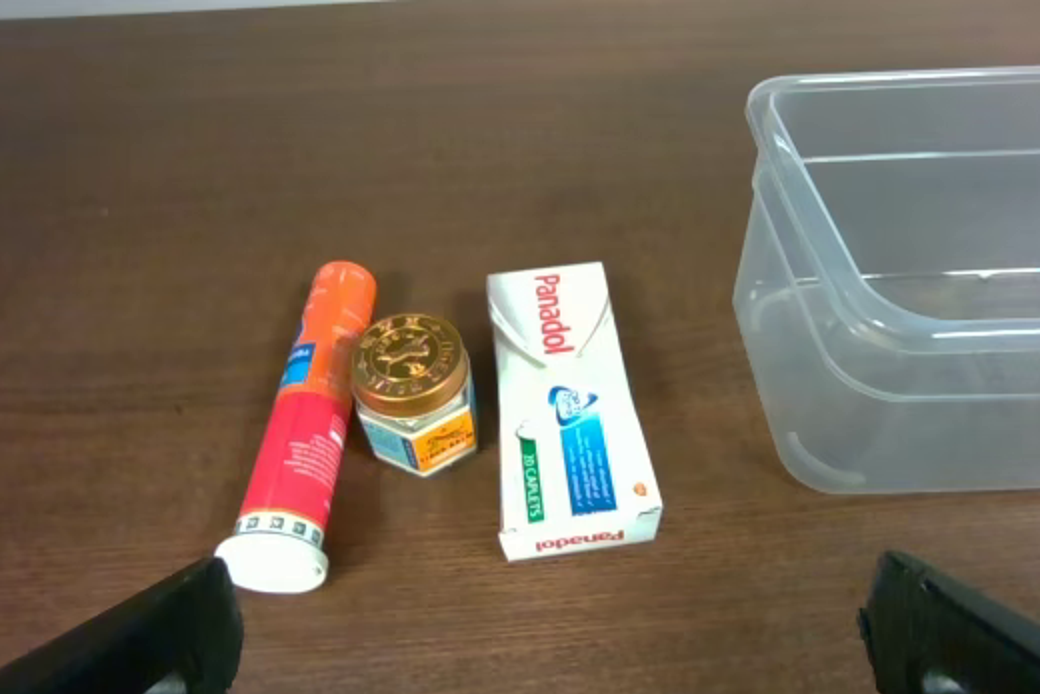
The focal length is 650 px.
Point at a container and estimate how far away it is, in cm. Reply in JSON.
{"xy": [967, 289], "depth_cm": 30.9}
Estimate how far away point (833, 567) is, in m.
0.23
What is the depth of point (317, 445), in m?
0.23
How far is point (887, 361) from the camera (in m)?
0.18
